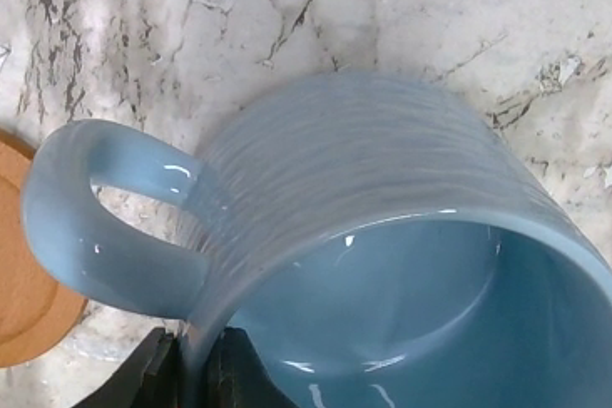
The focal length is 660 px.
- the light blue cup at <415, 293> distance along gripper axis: 2.8 cm
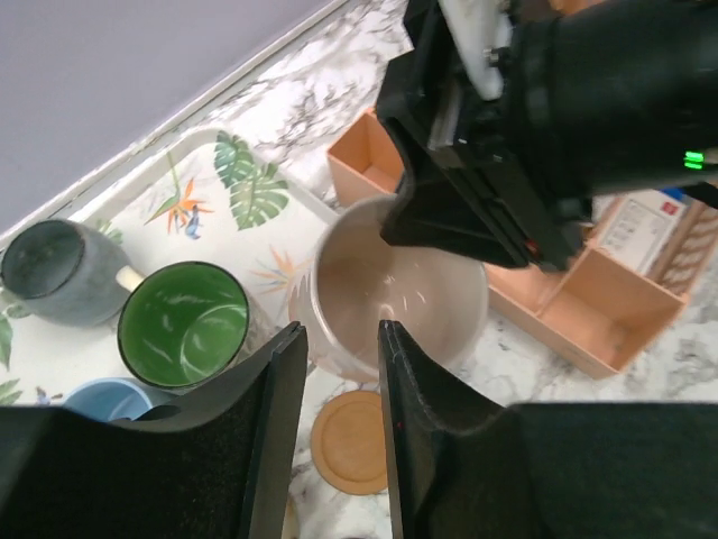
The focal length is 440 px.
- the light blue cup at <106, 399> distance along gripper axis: 8.1 cm
